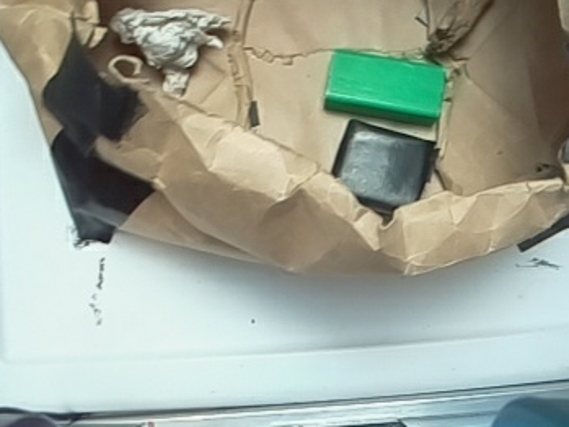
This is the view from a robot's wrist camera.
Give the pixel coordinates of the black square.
(383, 163)
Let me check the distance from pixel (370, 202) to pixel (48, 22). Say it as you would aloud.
one hundred sixty-nine millimetres
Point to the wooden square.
no wooden square in view
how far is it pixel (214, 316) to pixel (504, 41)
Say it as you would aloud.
two hundred twenty-one millimetres
